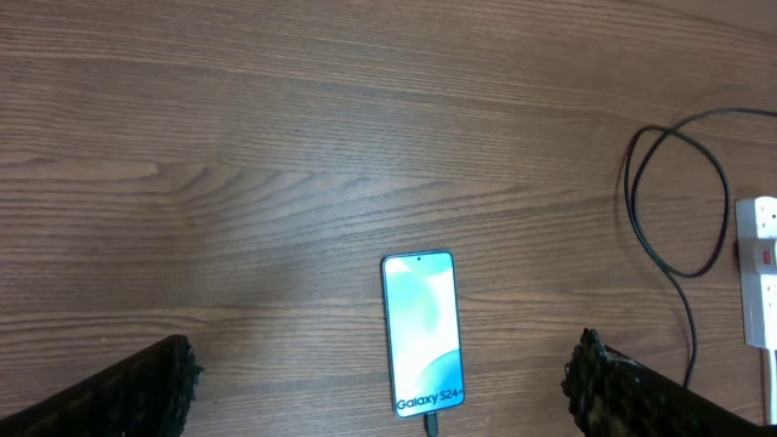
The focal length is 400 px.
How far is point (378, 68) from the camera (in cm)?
40.5
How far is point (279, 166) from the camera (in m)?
0.368
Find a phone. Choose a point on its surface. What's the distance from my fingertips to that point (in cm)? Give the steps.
Where the fingertips would meet: pixel (385, 358), depth ≈ 9.5 cm
Phone: pixel (419, 277), depth ≈ 39.6 cm
Forward = object depth - fingertip depth = 39.6 - 9.5 = 30.1 cm
Right of the fingertips ≈ 3.1 cm
Down from the fingertips ≈ 2.5 cm
Distance = √(forward² + right² + down²) = √(30.1² + 3.1² + 2.5²) = 30.4 cm
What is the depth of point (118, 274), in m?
0.323
